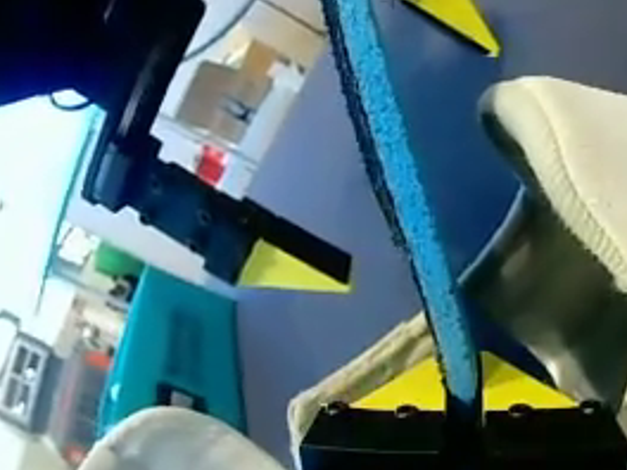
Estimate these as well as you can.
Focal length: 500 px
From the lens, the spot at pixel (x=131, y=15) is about 138 millimeters away.
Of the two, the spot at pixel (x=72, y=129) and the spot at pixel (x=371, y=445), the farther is the spot at pixel (x=72, y=129).
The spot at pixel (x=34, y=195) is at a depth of 1421 millimeters.
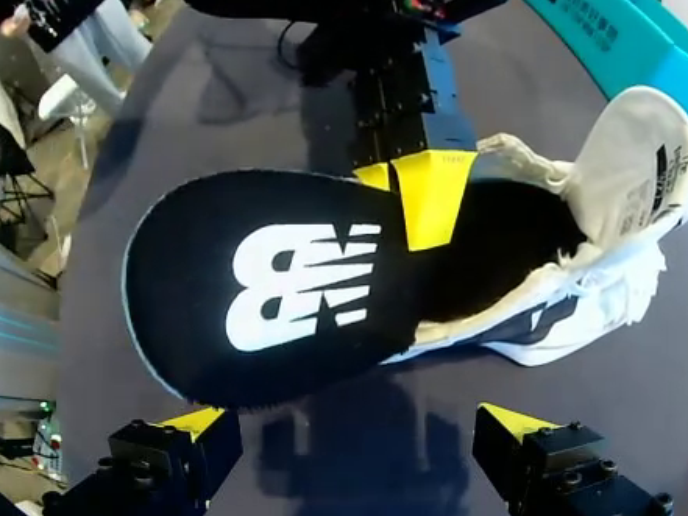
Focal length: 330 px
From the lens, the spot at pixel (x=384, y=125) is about 117 millimeters away.
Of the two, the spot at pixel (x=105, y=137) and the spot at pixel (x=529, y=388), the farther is the spot at pixel (x=105, y=137).
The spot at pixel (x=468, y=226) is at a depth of 132 millimeters.
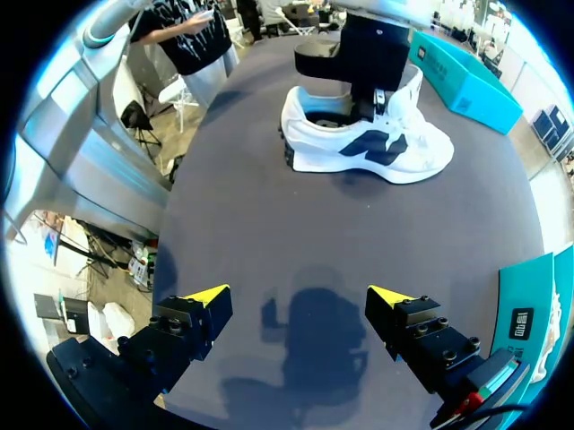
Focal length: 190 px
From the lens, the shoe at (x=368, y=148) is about 224 millimeters away.
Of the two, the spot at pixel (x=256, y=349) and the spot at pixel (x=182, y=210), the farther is the spot at pixel (x=182, y=210).
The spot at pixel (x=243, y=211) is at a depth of 281 millimeters.
